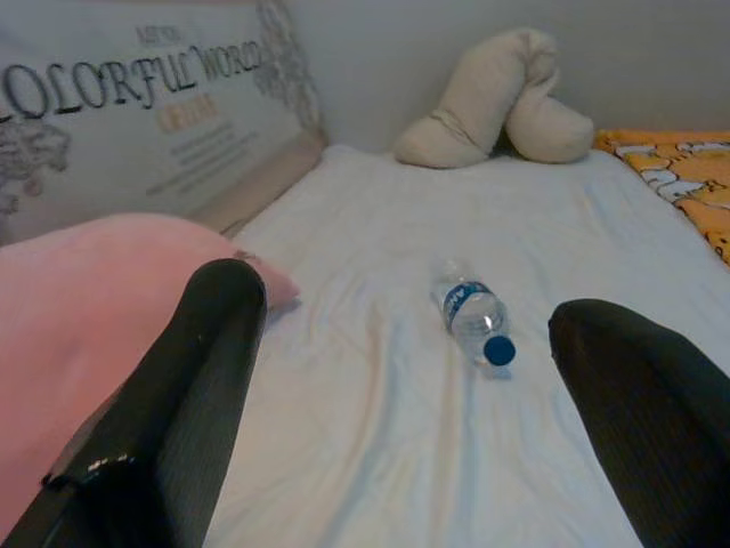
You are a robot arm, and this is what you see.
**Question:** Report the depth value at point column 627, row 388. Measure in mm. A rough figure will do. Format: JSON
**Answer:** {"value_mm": 77}

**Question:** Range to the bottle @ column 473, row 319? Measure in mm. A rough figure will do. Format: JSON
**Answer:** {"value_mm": 486}

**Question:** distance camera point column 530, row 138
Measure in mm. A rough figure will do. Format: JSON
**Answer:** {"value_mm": 1095}

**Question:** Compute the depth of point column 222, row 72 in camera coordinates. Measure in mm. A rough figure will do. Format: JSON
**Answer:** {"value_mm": 904}

